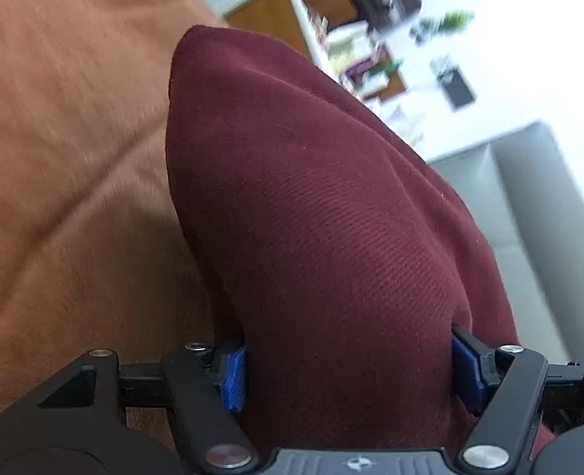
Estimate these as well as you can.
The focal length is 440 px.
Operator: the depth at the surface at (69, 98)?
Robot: The surface at (69, 98) sits about 21.4 centimeters away.
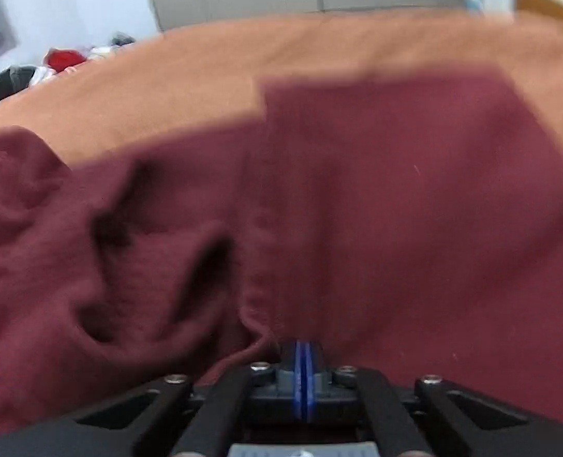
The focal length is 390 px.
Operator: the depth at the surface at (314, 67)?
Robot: The surface at (314, 67) sits about 35.0 centimeters away.
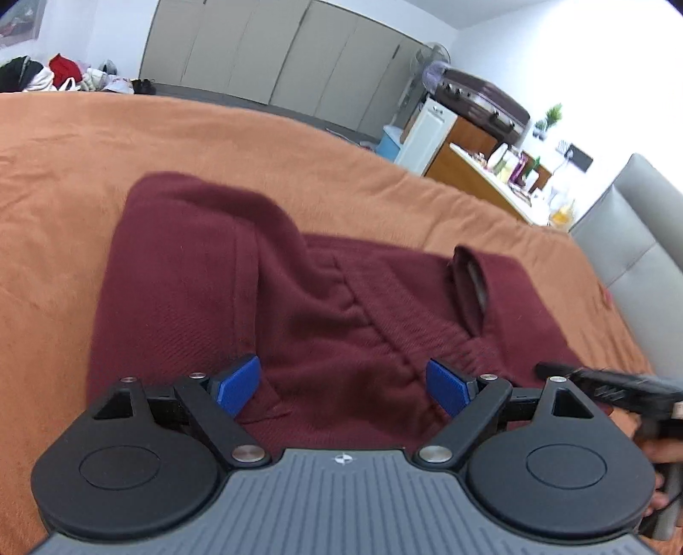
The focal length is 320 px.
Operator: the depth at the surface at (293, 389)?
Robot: The surface at (293, 389) sits about 16.2 centimeters away.
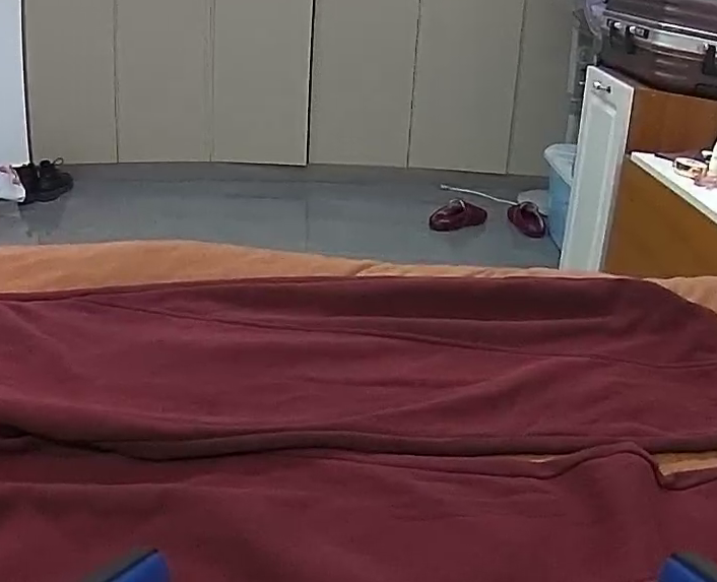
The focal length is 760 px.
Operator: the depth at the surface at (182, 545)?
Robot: The surface at (182, 545) sits about 46.4 centimeters away.
